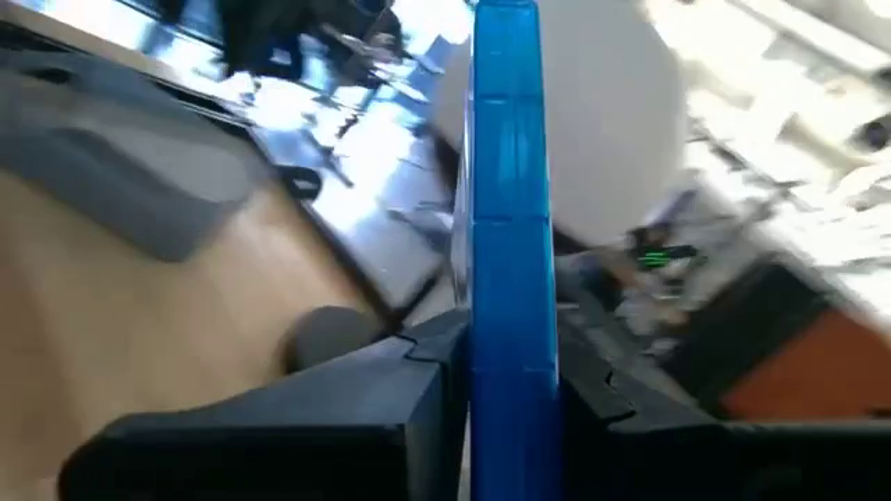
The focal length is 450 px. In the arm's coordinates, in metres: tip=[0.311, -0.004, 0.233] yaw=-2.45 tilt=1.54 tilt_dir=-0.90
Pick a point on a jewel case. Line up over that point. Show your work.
Jewel case: pixel (504, 209)
Where the gripper would land: below the image
Gap right in the image ≈ -0.022 m
Gap up in the image ≈ -0.017 m (measured in the arm's xy plane; from this camera angle, the point appears above the landing spot)
Image right, in the arm's axes = (cos(yaw), sin(yaw)) = (cos(-2.45), sin(-2.45)) = (-0.770, -0.638)
Image up, in the arm's axes = (-sin(yaw), cos(yaw)) = (0.638, -0.770)
Move = gap right × image right + gap up × image up = -0.022 × (-0.770, -0.638) + (-0.017) × (0.638, -0.770) = (0.006, 0.027) m
Target = tip + move = (0.311, -0.004) + (0.006, 0.027) = (0.317, 0.023) m
Distance to move = √(0.006² + 0.027²) = 0.028 m
Already lined up (within 0.02 m)? 0.028 ≥ 0.02, so no
